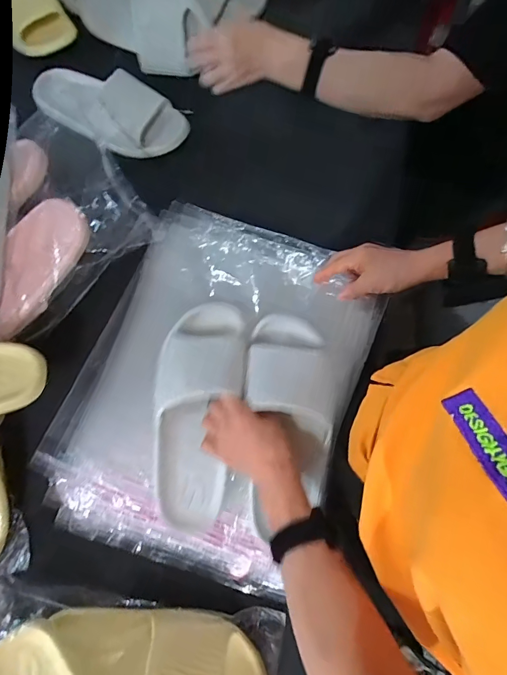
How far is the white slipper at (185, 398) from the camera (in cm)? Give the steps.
Edges: (208, 302), (186, 531)
True size parallel to the image plane ≈ 28.3 cm
Apparent size = √((208 - 186)² + (531 - 302)²) = 230 px
Focal length ≈ 370 px
Distance from the camera = focal length × true size / apparent size = 370 × 28.3 / 230 = 45.5 cm
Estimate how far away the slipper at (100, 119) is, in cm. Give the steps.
Edges: (45, 71), (180, 146)
True size parallel to the image plane ≈ 24.7 cm
Apparent size = √((180 - 45)² + (146 - 71)²) = 154 px
Distance from the camera = focal length × true size / apparent size = 370 × 24.7 / 154 = 59.3 cm
